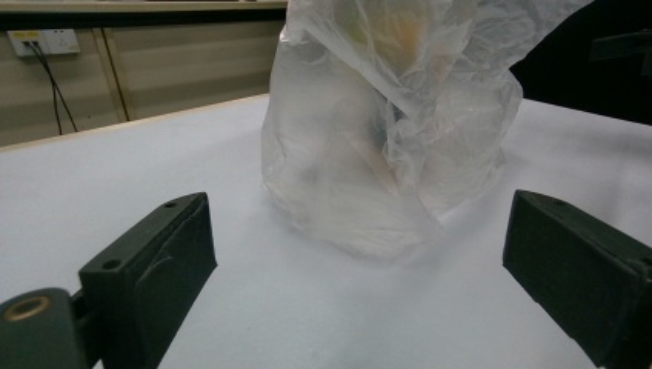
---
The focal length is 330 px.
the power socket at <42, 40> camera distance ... 116 centimetres.
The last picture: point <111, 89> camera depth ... 138 centimetres.
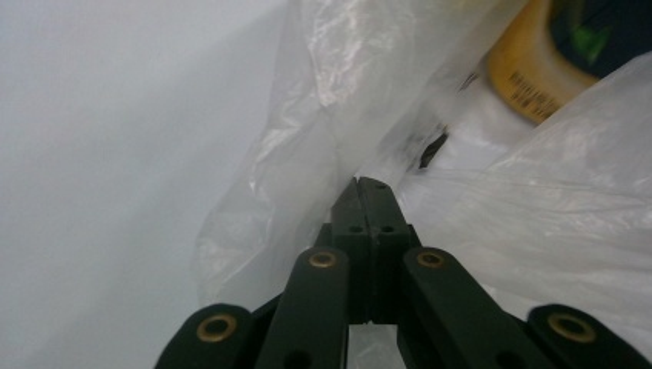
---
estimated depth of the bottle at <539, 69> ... 15 centimetres.
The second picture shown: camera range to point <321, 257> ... 7 centimetres.
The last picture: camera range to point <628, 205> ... 16 centimetres.
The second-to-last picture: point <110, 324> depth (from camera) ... 6 centimetres.
